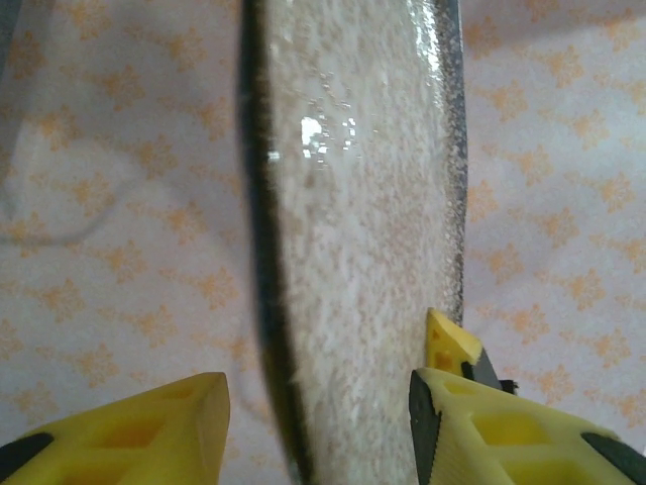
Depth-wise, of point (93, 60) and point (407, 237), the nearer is point (407, 237).
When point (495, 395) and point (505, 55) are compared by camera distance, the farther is point (505, 55).
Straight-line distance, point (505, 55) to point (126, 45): 50 centimetres.
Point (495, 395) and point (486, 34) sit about 59 centimetres from each other.
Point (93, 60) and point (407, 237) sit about 51 centimetres from each other.
